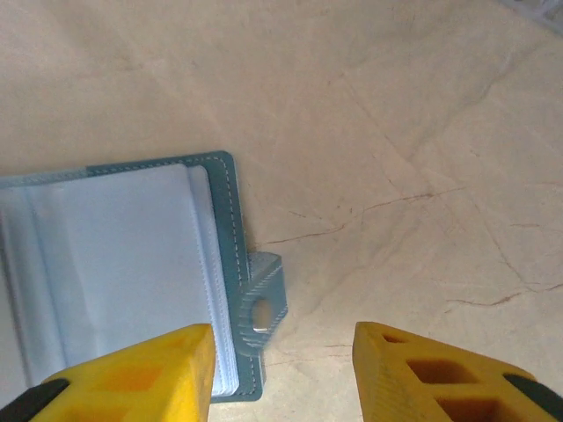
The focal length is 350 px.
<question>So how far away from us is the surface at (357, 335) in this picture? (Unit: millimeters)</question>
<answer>Roughly 87 mm.</answer>
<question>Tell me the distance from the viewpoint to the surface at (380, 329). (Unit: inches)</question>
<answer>I'd estimate 3.3 in.</answer>
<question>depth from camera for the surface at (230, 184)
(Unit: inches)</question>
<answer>I'd estimate 5.2 in.</answer>
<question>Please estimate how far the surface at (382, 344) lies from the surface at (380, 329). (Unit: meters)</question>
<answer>Looks like 0.008 m.</answer>
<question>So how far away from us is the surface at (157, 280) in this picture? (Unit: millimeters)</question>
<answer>About 134 mm from the camera.</answer>
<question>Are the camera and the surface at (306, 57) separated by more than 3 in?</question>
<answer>Yes.</answer>
